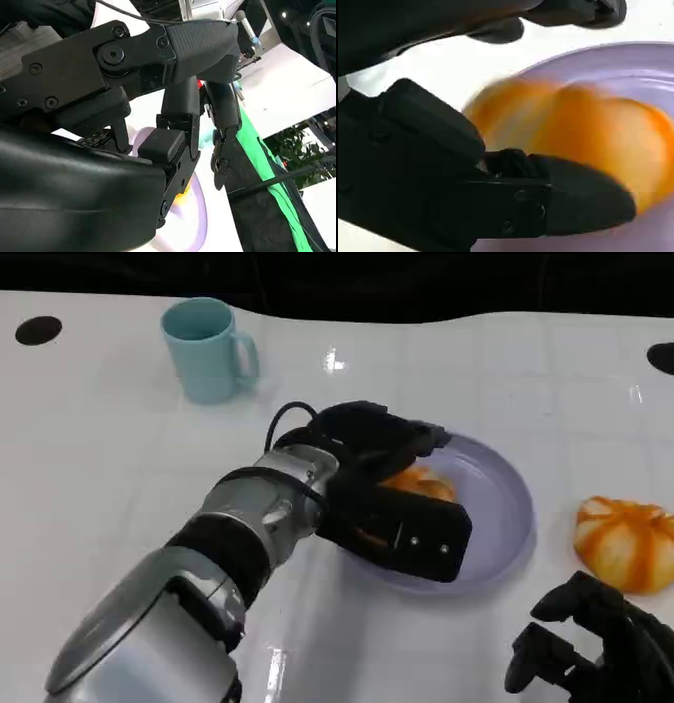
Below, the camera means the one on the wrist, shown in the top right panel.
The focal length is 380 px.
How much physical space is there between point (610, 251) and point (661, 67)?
126 mm

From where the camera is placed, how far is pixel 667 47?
9.14 inches

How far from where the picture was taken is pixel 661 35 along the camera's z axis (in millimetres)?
297

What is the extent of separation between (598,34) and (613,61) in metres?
0.09

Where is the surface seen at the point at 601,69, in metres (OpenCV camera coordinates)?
(0.065, -0.039, 0.248)

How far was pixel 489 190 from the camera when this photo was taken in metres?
0.10

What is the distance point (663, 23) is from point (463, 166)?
0.908ft

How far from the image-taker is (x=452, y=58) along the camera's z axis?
364 millimetres

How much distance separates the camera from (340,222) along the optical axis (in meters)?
0.24

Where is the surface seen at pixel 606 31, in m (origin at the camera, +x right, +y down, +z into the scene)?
(0.091, -0.086, 0.327)

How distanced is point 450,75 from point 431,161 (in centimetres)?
25.6

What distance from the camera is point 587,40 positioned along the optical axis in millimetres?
324

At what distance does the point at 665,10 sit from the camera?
0.32 metres

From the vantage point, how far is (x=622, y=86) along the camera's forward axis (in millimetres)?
236

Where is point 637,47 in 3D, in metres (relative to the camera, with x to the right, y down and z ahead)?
(0.087, -0.052, 0.240)

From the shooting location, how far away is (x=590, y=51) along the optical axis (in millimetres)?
249
